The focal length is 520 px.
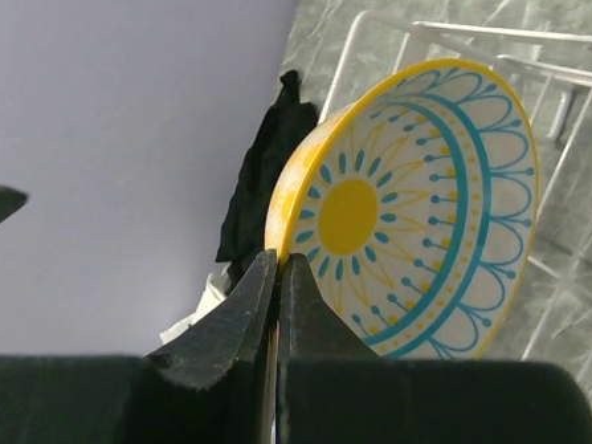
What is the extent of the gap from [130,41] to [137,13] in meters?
0.037

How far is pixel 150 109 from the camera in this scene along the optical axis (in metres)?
0.724

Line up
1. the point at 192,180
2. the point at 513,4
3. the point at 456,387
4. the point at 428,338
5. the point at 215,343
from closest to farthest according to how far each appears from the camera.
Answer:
1. the point at 456,387
2. the point at 215,343
3. the point at 428,338
4. the point at 513,4
5. the point at 192,180

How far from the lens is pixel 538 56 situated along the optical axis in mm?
305

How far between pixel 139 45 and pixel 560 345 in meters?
0.621

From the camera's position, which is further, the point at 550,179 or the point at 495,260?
the point at 550,179

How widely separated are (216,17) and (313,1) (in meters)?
0.150

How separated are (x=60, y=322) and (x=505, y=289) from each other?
756 millimetres

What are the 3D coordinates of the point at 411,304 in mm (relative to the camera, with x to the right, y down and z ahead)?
(44, 31, 200)

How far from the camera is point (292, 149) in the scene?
0.570 meters

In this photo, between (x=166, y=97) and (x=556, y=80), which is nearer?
(x=556, y=80)

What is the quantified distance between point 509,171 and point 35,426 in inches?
7.54

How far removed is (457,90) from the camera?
0.172m

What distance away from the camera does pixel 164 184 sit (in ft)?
2.528

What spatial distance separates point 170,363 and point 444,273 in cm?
15.1

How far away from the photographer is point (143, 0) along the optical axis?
0.670 m

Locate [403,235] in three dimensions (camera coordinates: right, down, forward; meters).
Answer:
(0.041, 0.005, 0.201)

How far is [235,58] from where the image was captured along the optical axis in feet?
2.409

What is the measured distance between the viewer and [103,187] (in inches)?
29.29

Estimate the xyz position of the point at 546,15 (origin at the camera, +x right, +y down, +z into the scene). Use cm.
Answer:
(15.0, -12.4, 30.3)

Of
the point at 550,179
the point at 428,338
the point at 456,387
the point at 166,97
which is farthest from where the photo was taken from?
the point at 166,97

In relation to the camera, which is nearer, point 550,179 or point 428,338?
point 428,338

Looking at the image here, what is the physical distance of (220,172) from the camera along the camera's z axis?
0.790m
